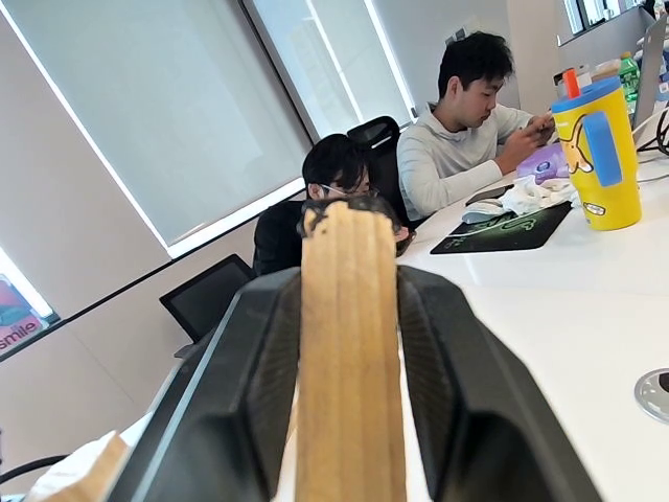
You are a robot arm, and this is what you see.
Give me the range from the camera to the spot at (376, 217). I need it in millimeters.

98 millimeters

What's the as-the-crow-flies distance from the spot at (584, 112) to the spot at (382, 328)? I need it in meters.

0.520 meters

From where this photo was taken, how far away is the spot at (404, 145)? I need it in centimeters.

113.6 centimeters

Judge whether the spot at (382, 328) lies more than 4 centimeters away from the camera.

yes

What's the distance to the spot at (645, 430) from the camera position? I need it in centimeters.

23.5 centimeters

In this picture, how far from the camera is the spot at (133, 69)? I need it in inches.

63.3 inches

